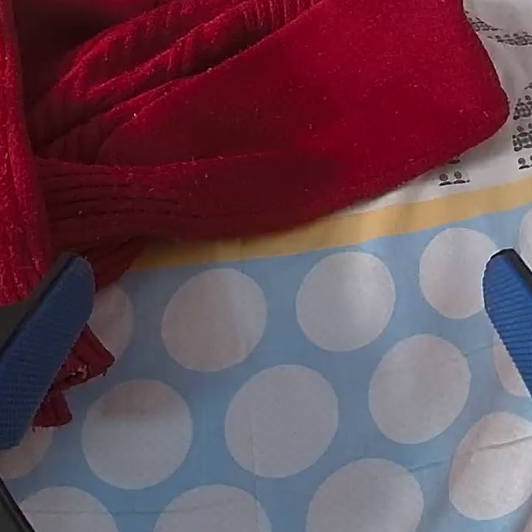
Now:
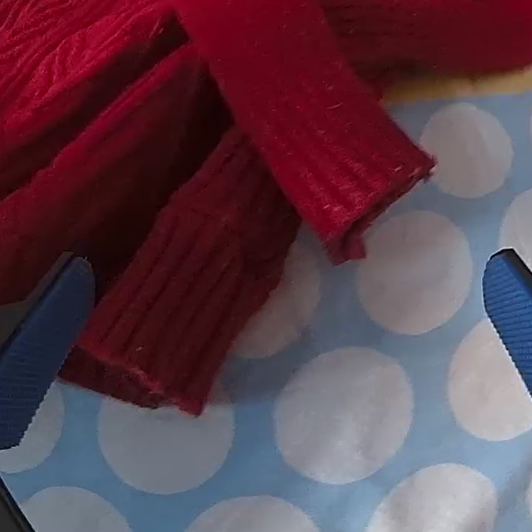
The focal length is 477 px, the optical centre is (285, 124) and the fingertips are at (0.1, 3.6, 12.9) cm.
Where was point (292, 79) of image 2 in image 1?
out of view
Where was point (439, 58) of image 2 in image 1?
[186, 230]
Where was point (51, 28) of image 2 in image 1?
out of view
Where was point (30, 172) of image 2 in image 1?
out of view
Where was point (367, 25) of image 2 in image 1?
[98, 204]
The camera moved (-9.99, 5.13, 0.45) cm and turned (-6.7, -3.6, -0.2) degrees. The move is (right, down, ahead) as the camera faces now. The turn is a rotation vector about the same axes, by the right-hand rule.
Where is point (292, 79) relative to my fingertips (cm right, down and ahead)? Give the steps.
Match in image 1: out of view, so can't triangulate
Depth by eye: about 15.4 cm
Right of the camera = (x - centre x) * depth / focal length = (292 - 285) * 15.4 / 477 = 0.2 cm
Down from the camera = (y - centre y) * depth / focal length = (79 - 124) * 15.4 / 477 = -1.5 cm
From the fingertips = (right, down, depth) - fingertips = (0.2, -1.5, 15.4) - (0.1, 3.6, 12.9) = (0.1, -5.1, 2.5) cm
Would the fingertips close on that exact spot? no
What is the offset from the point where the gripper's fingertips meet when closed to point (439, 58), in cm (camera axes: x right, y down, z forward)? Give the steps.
Match in image 1: (186, 230)
Lens distortion: small
With the camera's turn undone = (186, 230) rotated by (6.7, 3.6, 0.2) degrees = (218, 172)
Disparity in x = 218 - 439 = -221 px
Pixels from centre = 218 - 285 = -67 px
Depth = (focal length * move right - pixels from centre * move ahead) / disparity = (477 * (-9.99) - (-67) * 0.45) / (-221) = (-4765.23 - (-30.15)) / (-221) = -4735.08 / (-221) = 21.4 cm
Right of the camera: about 7.3 cm
Down from the camera: about -3.1 cm
From the fingertips = (right, down, depth) - fingertips = (7.3, -3.1, 21.4) - (0.1, 3.6, 12.9) = (7.2, -6.7, 8.5) cm
Would the fingertips close on that exact spot? no
